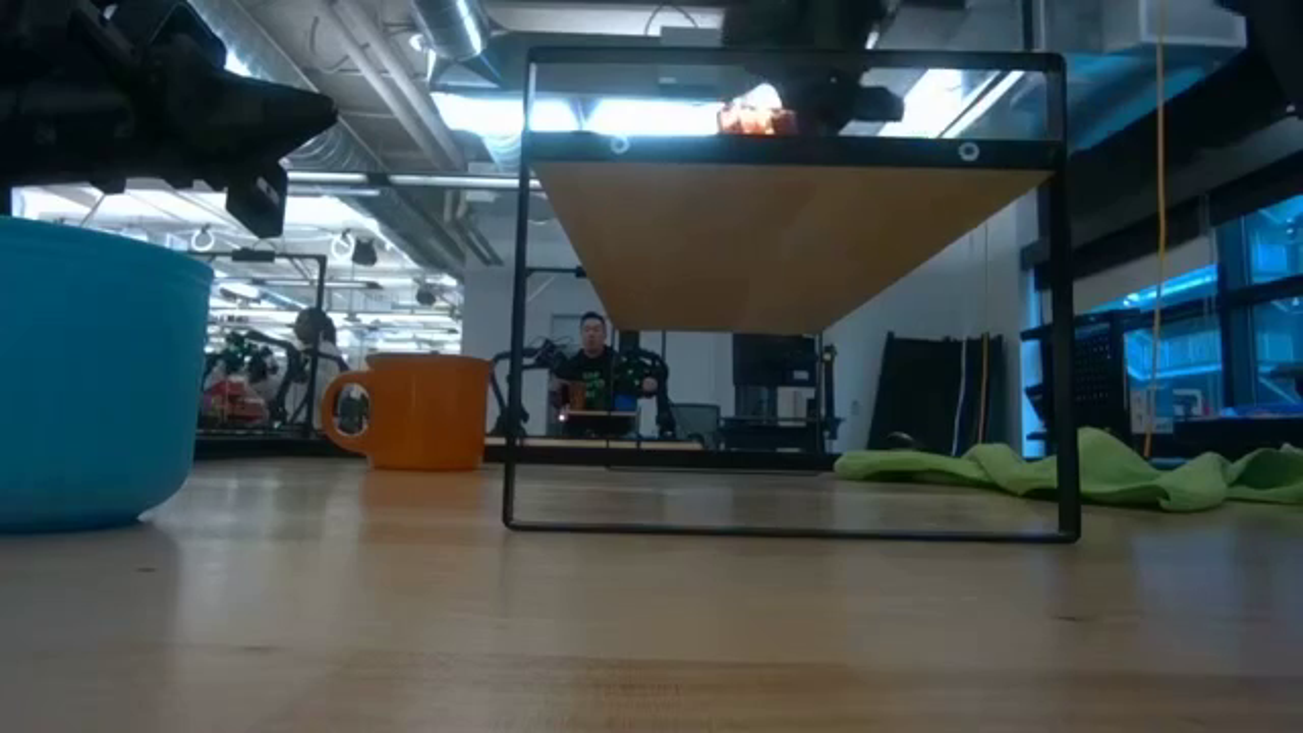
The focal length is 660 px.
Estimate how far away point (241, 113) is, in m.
0.369
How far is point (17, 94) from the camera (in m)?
0.361
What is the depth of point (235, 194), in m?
0.440
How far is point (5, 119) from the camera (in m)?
0.360
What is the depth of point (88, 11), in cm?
31.5
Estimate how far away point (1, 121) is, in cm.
36.0
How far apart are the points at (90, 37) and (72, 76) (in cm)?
2.6
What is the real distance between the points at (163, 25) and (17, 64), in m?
0.082
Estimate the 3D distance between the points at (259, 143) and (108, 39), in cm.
8.0
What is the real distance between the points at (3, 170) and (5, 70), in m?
0.062
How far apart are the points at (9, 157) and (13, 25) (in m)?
0.075
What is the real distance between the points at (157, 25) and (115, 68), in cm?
6.8
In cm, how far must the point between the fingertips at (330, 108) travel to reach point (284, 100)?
2.4
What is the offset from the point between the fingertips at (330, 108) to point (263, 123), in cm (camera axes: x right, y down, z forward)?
-2.9, 1.5, -1.7
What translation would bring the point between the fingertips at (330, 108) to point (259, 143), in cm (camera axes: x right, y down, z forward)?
-4.2, 2.0, 0.0
